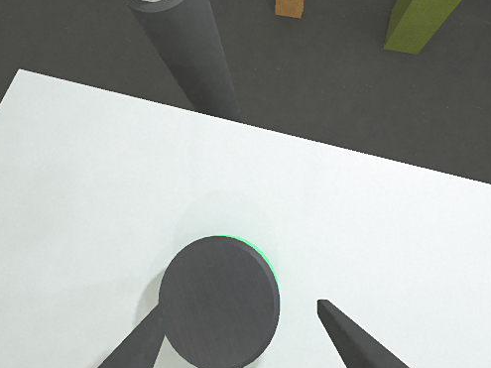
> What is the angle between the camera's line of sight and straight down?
11 degrees
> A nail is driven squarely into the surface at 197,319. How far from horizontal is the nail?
90 degrees
